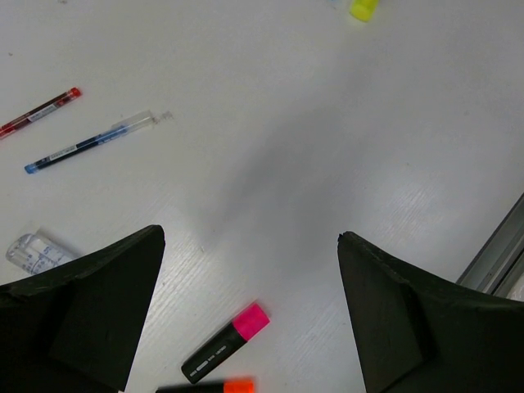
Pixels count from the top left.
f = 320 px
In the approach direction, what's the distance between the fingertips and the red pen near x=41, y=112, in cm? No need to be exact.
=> 20 cm
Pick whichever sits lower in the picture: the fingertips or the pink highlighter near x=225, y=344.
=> The pink highlighter near x=225, y=344
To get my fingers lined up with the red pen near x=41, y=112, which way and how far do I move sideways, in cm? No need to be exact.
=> Left: 23 cm
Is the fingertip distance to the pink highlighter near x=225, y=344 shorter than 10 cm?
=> Nope
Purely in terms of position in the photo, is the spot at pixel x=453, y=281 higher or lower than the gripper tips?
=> Lower
